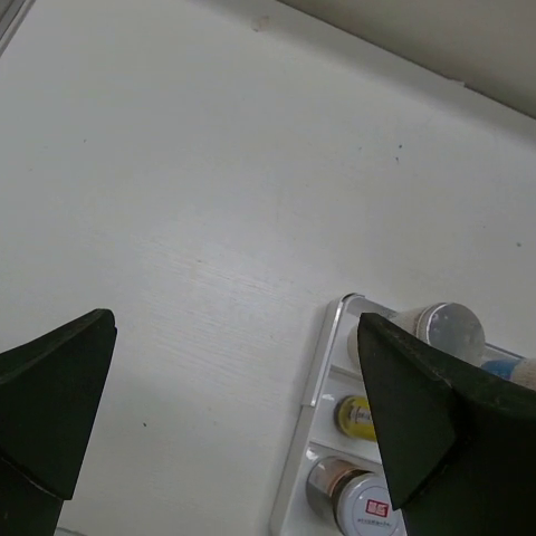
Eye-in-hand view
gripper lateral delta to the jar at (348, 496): 0.090 metres right
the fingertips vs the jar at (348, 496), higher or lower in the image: higher
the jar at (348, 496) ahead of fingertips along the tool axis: 0.007 metres
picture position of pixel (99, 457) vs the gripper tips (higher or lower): lower
